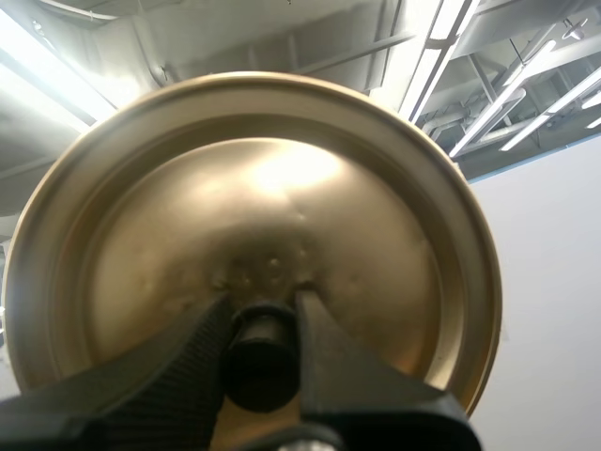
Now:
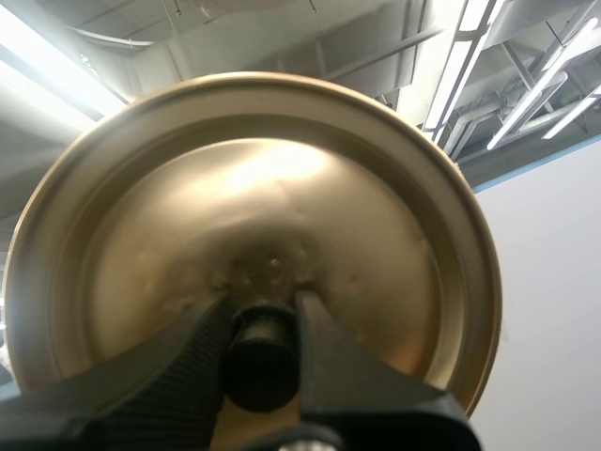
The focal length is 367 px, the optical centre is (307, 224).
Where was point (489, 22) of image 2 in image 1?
[458, 33]
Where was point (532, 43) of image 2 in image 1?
[496, 58]
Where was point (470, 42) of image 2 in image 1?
[439, 51]
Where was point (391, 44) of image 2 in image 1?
[363, 45]
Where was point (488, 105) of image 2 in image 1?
[453, 114]
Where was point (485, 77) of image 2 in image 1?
[451, 87]
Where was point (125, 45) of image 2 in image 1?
[85, 17]
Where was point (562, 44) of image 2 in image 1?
[523, 62]
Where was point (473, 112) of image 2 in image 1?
[438, 119]
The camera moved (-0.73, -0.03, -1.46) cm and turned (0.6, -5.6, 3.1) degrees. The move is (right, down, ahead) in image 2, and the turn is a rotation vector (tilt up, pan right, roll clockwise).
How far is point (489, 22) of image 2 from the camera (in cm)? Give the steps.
Same point in image 1: (458, 33)
Lens distortion: small
Corrected for the turn = (458, 33) rotated by (-0.6, 5.6, -3.1) degrees = (490, 20)
Shift in y = 20 - 22 = -2 px, too small to triangulate
Depth: about 192.1 cm
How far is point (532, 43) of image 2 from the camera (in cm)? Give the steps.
Same point in image 1: (496, 58)
Lens distortion: small
Corrected for the turn = (496, 58) rotated by (-0.6, 5.6, -3.1) degrees = (533, 42)
Shift in x = 533 - 532 = 1 px, too small to triangulate
Depth: about 383.2 cm
